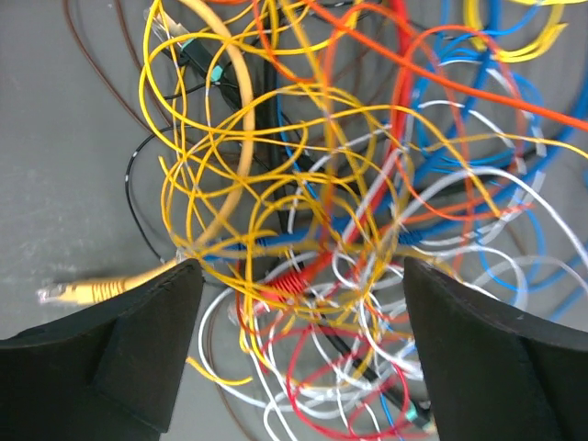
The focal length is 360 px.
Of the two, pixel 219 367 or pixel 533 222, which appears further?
pixel 533 222

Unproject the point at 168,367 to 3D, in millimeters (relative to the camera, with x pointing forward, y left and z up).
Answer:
(112, 41, -46)

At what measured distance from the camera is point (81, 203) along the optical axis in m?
0.182

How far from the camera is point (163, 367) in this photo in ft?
0.357

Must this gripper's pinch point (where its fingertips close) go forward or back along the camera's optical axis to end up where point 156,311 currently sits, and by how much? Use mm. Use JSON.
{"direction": "back", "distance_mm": 46}

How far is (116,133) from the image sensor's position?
0.590ft

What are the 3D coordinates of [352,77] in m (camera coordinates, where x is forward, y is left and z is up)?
(0.198, -0.030, 0.079)

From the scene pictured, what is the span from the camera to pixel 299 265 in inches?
7.54

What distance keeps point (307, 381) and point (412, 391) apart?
0.073m

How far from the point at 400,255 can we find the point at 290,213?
7.6cm

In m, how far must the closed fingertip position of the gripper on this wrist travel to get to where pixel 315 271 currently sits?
0.044

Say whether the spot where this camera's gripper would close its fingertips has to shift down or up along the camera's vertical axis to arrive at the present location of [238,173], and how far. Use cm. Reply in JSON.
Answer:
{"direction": "up", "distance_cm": 4.4}

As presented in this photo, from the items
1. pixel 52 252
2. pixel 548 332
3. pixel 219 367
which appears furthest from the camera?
pixel 219 367

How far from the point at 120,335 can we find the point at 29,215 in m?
0.136

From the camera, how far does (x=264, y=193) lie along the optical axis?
0.191m

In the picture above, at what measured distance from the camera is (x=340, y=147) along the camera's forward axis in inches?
7.89

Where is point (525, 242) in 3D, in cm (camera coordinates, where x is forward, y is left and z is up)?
(24.0, -15.3, -1.4)

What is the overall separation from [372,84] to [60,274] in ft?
0.644

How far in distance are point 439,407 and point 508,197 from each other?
0.167 m

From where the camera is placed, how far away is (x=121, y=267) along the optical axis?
0.624 feet

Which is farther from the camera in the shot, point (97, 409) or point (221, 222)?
point (221, 222)

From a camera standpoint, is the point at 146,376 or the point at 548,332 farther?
the point at 146,376

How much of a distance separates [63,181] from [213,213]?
0.247 ft

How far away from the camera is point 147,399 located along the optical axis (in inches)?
3.84

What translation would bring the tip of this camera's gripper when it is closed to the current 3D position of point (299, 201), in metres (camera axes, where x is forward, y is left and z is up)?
(0.045, 0.000, 0.030)

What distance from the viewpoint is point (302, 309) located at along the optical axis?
19.5 centimetres

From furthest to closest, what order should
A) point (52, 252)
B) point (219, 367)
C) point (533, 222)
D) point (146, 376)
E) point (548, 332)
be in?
point (533, 222) > point (219, 367) > point (52, 252) > point (146, 376) > point (548, 332)
